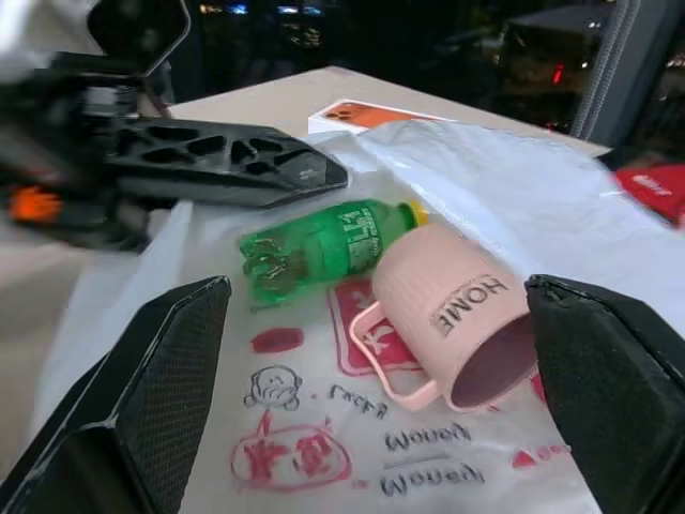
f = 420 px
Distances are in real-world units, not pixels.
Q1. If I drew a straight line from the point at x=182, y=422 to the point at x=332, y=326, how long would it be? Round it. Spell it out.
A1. nineteen centimetres

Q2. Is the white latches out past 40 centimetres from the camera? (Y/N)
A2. not in view

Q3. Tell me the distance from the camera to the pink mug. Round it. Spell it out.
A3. eighteen centimetres

